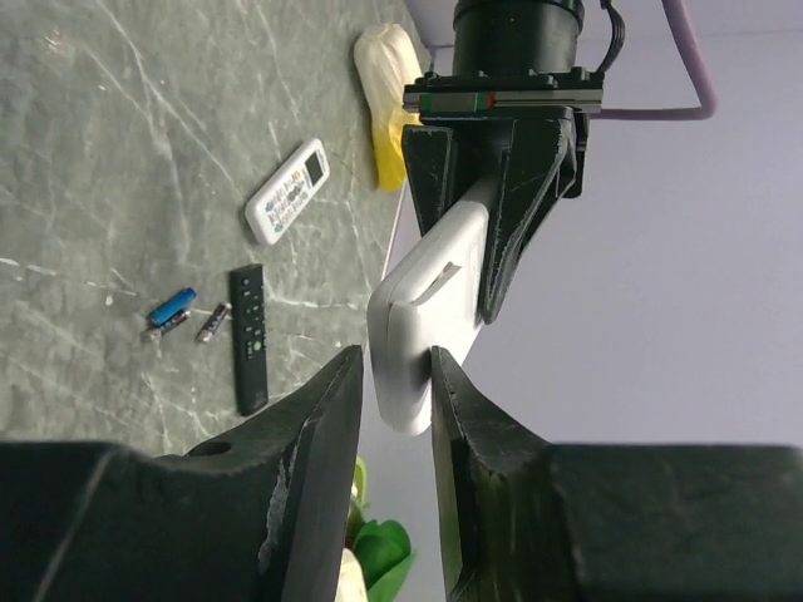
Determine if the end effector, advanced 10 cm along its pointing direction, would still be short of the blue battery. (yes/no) yes
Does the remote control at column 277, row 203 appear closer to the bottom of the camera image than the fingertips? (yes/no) No.
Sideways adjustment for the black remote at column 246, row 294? Something like 15.1 cm left.
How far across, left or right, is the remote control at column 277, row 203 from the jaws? 12.5 cm left, roughly.
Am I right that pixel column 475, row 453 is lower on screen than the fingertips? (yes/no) Yes.
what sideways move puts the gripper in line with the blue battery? Roughly 18.3 cm left.
